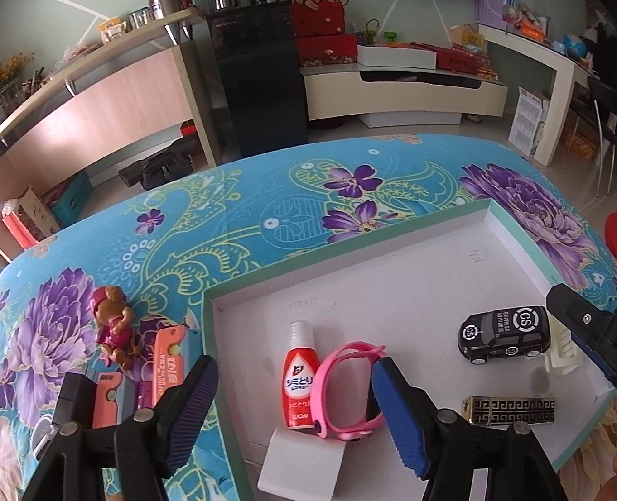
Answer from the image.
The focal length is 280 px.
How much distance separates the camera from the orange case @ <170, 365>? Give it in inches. about 6.8in
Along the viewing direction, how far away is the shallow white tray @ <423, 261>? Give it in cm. about 23.1cm
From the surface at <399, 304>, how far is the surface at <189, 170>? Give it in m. about 1.203m
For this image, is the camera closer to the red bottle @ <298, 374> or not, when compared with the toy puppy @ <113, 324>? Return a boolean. true
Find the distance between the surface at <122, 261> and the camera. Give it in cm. about 26.6cm
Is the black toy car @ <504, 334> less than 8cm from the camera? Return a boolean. false
